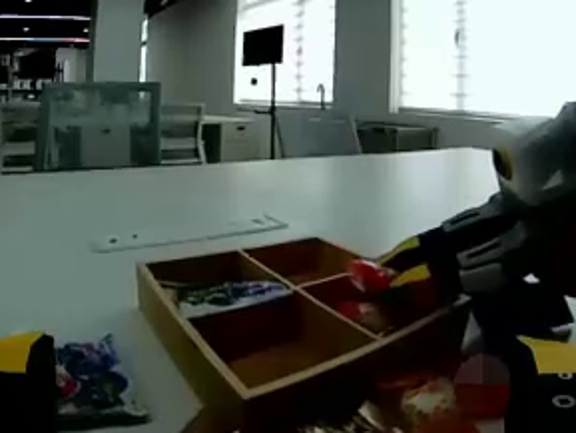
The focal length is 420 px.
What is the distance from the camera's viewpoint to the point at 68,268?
0.432 meters

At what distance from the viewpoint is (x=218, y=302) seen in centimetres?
30.1

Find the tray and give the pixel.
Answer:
[299,370]

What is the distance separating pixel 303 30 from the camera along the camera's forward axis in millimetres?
3698

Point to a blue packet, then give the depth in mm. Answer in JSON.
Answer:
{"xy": [90, 376], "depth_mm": 240}

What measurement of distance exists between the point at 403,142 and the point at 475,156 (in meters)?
0.966

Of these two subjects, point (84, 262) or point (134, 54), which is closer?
point (84, 262)

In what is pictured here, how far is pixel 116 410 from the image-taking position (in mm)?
220

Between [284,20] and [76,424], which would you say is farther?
[284,20]

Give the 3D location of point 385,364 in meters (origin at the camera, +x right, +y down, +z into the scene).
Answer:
(0.063, 0.098, 0.258)

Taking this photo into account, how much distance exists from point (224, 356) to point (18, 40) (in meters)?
6.558

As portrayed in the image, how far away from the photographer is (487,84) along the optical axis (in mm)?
2375

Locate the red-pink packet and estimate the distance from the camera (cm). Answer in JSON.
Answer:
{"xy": [365, 276], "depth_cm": 31.0}

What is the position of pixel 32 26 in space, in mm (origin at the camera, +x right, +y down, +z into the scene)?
(-3828, -2678, 4898)

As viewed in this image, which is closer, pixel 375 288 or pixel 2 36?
pixel 375 288

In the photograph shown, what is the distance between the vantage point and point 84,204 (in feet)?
2.260

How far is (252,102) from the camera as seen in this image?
440.9 centimetres

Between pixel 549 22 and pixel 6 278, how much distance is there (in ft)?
8.808

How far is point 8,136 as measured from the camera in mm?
2874

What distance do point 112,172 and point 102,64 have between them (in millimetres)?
4877
